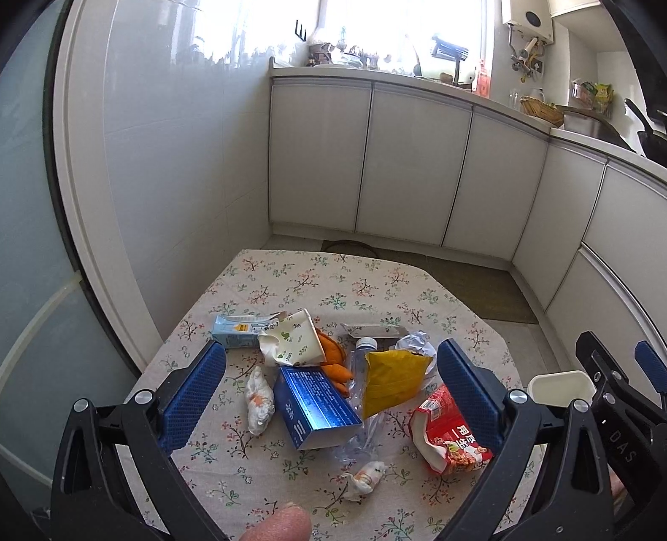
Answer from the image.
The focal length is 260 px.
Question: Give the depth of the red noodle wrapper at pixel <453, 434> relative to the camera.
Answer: 23.9 cm.

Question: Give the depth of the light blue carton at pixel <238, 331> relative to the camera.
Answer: 36.5 cm.

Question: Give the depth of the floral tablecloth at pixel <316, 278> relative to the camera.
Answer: 52.8 cm.

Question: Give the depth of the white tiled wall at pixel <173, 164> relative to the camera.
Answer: 47.1 cm.

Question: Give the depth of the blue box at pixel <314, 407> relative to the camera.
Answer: 24.6 cm.

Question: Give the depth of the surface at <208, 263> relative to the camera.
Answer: 71.5 cm.

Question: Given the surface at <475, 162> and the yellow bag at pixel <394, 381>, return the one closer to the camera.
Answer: The yellow bag at pixel <394, 381>.

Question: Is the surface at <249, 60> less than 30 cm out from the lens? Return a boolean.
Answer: False

